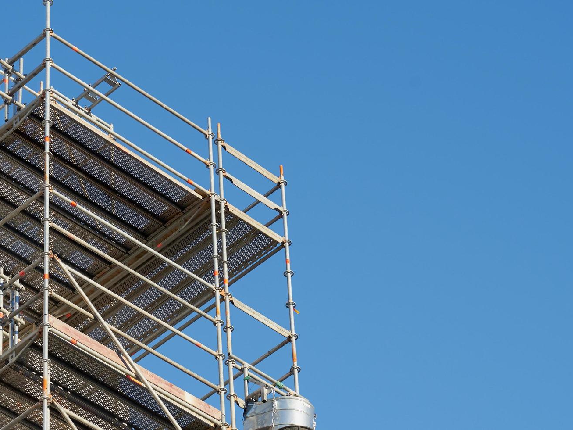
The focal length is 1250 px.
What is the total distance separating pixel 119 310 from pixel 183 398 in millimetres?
3470

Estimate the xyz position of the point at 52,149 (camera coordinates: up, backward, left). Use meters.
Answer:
(1.07, -20.40, 3.82)

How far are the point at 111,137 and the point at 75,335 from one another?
3865 mm

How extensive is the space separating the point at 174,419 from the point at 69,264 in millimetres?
3942

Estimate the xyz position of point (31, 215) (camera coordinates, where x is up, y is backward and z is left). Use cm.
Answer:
(0, -2087, 426)

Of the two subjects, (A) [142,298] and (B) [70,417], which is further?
(A) [142,298]

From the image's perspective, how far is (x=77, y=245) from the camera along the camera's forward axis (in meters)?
21.1

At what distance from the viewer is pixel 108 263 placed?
21.5 meters

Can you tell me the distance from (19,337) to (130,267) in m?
2.44

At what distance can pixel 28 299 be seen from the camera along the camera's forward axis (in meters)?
20.4

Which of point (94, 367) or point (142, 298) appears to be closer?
point (94, 367)

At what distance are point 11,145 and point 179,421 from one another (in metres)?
5.26

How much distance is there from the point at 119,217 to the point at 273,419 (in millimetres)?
4639

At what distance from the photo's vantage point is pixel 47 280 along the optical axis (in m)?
18.1

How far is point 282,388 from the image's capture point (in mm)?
20596

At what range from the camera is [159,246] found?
70.6 feet

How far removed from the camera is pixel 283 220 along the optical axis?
75.1 ft

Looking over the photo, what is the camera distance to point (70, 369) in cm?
1842

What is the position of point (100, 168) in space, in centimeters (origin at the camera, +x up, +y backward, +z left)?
(76, -2066, 308)

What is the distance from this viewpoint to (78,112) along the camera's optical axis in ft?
67.8
